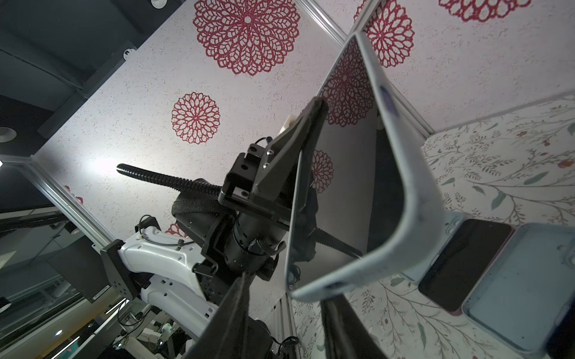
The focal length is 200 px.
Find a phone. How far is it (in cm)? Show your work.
Location: (476, 243)
Opposite edges: (436, 303), (489, 221)
Span in pixels = √((489 - 436)² + (303 - 221)²) = 98 px
True span ≈ 14.7 cm
Distance from the camera = focal length × true span / span in pixels = 200 × 14.7 / 98 = 30.0 cm
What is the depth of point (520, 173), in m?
0.339
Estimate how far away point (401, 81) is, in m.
0.684
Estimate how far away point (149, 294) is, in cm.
36.8
